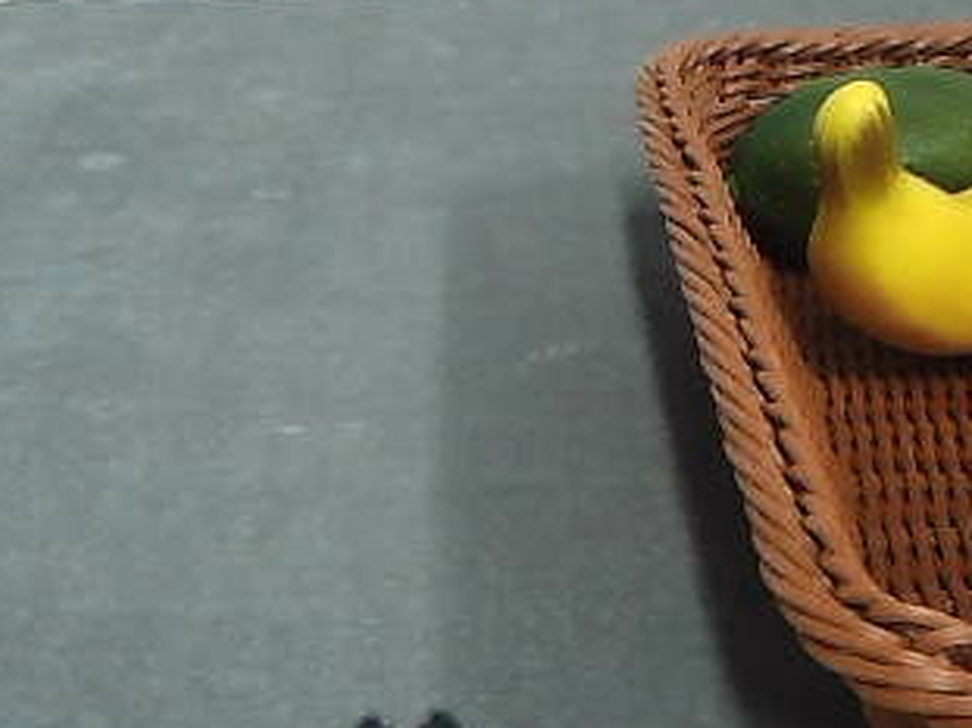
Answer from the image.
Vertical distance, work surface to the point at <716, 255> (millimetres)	62
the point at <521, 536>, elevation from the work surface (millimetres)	0
